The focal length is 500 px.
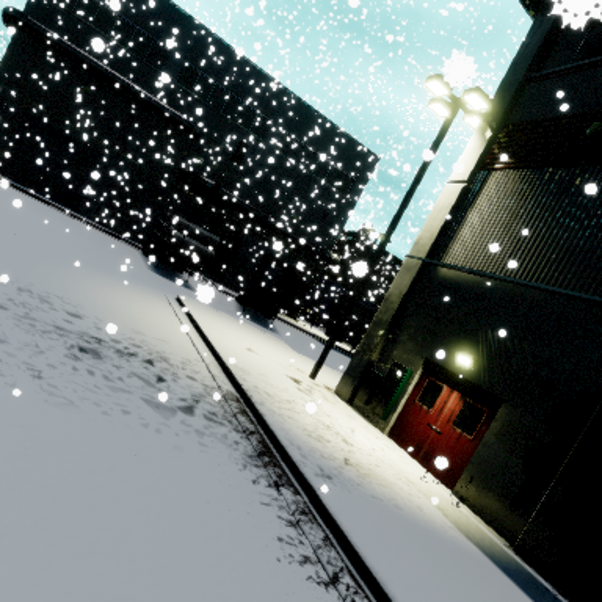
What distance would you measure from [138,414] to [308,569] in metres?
3.32

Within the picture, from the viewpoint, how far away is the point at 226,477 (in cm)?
643

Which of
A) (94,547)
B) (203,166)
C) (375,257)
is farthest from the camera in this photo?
(203,166)

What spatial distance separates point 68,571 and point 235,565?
1.61 meters

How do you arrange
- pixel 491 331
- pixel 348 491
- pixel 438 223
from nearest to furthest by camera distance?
pixel 348 491, pixel 491 331, pixel 438 223

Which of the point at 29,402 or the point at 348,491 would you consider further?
the point at 348,491

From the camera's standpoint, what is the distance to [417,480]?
33.5 ft

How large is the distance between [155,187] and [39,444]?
112 feet

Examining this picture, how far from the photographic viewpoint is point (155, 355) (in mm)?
10699

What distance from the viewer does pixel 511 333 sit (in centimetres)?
1123

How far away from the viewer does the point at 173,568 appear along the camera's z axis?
4.11 m

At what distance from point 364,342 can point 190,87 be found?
27.9 m

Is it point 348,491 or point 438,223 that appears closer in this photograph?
point 348,491

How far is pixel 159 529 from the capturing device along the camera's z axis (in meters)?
4.58

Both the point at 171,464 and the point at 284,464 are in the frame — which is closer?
the point at 171,464

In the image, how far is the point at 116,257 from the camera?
24219 millimetres

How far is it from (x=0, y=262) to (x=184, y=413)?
6828 millimetres

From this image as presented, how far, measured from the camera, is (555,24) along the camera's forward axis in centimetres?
1497

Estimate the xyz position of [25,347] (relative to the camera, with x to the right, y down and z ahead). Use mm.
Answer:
(-4068, 734, 7494)

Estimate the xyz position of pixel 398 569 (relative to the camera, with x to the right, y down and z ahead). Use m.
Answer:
(1.16, 3.20, 5.58)

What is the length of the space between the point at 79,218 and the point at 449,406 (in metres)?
28.7

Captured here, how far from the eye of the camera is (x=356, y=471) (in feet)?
28.4

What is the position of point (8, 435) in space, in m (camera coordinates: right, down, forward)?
(-2.91, 1.36, 4.95)
